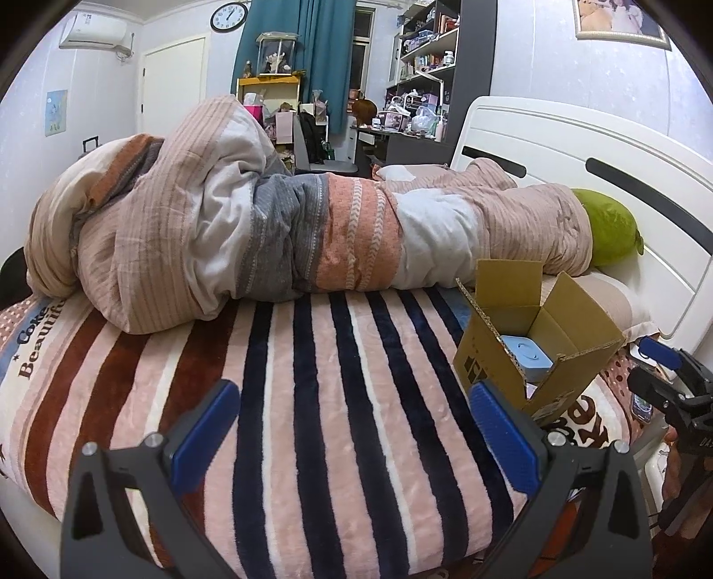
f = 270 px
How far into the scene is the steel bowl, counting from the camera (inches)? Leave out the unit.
No steel bowl in view
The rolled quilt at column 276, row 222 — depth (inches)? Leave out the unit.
15.0
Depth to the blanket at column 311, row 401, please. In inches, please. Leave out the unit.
13.4
